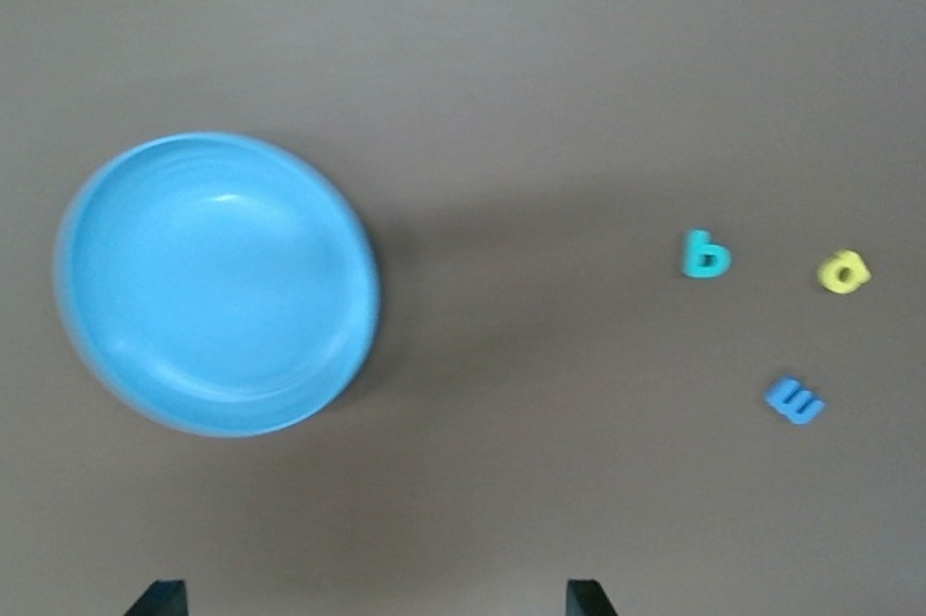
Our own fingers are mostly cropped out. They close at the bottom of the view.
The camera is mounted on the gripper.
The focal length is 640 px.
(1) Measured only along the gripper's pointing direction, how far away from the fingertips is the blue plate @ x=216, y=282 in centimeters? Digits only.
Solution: 26.6
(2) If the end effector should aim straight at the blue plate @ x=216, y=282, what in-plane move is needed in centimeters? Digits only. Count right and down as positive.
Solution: (-12.4, -8.5)
